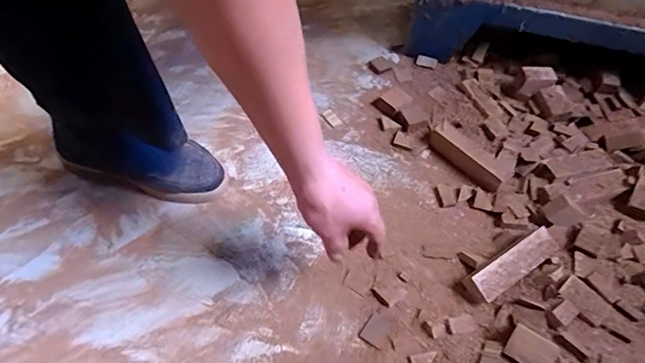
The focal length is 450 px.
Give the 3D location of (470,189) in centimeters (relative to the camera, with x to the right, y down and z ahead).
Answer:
(22.1, 1.2, 67.7)

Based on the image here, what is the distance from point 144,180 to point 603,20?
2.452 feet

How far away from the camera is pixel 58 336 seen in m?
0.537

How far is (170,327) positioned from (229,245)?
12.7 cm

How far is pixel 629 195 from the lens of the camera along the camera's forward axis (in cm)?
65.7

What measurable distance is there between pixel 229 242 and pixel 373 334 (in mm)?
226

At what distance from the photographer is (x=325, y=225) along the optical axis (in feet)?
1.413

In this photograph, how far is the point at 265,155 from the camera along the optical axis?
0.709 meters

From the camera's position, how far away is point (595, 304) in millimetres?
548

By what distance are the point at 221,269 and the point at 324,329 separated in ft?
0.510

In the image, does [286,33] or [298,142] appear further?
[298,142]

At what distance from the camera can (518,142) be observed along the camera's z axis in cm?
72.3

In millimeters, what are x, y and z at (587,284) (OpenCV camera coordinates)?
(329, 128, 561)

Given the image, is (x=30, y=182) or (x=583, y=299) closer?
(x=583, y=299)

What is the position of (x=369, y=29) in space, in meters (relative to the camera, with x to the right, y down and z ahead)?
(0.096, -0.307, 0.912)

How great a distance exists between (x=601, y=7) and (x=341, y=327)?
0.631m

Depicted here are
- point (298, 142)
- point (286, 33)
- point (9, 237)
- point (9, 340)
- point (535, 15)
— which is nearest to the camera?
point (286, 33)

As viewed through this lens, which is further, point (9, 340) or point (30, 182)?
point (30, 182)

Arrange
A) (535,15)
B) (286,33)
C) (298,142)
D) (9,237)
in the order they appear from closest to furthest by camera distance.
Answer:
(286,33)
(298,142)
(9,237)
(535,15)

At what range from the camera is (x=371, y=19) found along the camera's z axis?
0.938 meters

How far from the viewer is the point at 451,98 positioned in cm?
80.3

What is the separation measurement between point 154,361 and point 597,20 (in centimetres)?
81.0

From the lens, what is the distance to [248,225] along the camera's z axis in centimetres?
63.6
